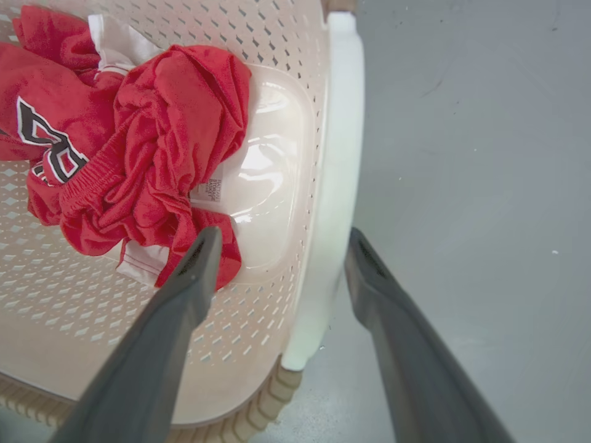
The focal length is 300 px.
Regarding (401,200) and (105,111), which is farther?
(401,200)

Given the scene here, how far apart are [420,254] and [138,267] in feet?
0.815

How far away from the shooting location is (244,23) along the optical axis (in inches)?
7.58

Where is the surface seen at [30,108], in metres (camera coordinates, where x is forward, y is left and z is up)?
(0.182, 0.175, 0.075)

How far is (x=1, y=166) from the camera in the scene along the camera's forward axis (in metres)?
0.233

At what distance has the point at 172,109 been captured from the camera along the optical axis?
189mm

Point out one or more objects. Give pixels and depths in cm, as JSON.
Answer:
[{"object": "handle", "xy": [338, 154], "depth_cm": 9.3}]

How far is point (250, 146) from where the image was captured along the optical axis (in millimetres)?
264

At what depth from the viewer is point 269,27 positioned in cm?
19.1

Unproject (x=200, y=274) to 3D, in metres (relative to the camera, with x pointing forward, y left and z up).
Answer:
(0.087, 0.028, -0.015)

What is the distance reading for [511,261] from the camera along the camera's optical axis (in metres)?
0.258

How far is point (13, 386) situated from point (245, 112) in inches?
9.11

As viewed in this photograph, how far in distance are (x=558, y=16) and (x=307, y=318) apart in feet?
0.947

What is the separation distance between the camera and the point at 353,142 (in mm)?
92

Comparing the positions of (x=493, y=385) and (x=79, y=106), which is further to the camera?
(x=493, y=385)

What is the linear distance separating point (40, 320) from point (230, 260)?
142 millimetres

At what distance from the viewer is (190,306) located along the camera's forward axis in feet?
0.262

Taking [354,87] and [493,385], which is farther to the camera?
[493,385]
